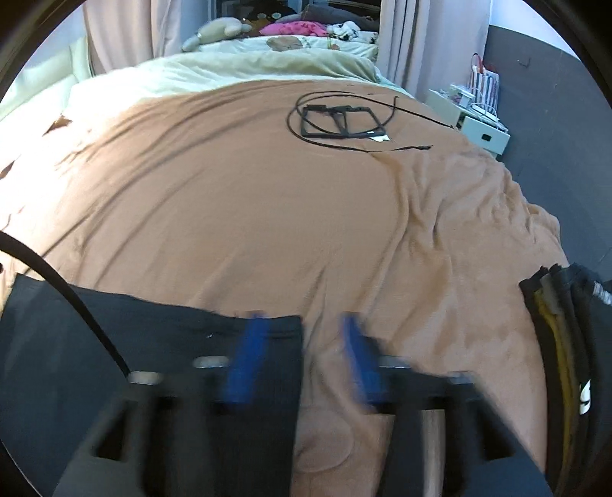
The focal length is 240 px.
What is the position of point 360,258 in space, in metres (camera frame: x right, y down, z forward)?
(0.053, 0.000, 0.216)

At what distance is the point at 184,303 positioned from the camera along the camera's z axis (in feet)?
0.605

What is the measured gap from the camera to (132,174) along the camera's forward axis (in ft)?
0.965

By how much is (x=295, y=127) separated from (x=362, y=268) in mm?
275

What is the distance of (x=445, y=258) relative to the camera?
21.6cm

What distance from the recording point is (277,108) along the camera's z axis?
395mm

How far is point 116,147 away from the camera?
353 mm

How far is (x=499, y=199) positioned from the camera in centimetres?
28.2

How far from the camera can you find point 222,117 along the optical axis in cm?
37.5

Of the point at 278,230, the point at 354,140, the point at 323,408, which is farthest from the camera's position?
the point at 354,140

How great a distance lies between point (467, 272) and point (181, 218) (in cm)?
31.0

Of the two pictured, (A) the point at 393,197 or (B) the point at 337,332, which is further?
(A) the point at 393,197

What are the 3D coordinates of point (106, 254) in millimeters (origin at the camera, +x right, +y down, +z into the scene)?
(-221, -4, 208)

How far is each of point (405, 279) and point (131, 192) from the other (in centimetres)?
35.8

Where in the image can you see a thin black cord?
(326,146)

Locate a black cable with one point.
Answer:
(65,291)

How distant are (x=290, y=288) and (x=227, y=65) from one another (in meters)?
0.820

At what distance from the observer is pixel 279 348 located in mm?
167

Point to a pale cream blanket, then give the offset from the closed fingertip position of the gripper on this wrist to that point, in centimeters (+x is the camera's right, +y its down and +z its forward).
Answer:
(237,69), offset (-21.8, -67.2, 47.7)

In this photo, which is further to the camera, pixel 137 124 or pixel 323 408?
pixel 137 124
